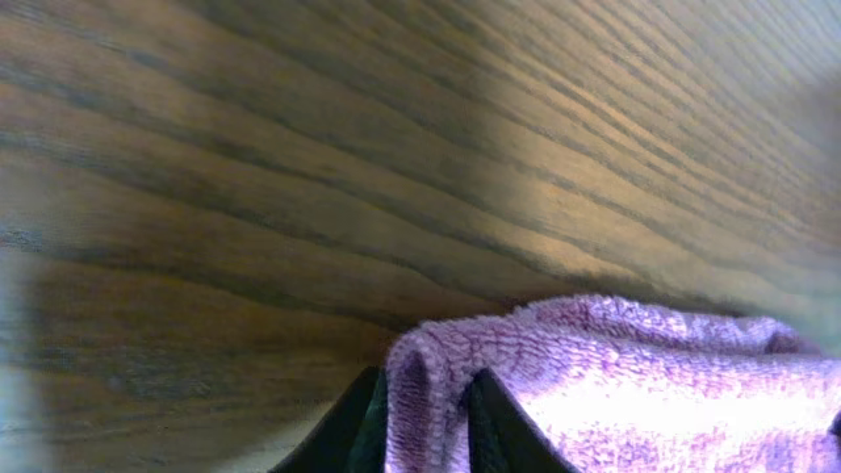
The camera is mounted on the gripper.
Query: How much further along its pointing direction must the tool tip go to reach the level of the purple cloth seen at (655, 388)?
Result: Roughly 2.8 centimetres.
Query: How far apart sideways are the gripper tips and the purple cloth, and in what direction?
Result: It comes to 7.4 centimetres to the right.
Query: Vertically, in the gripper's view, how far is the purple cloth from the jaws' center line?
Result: Nudge it 2.9 centimetres down.
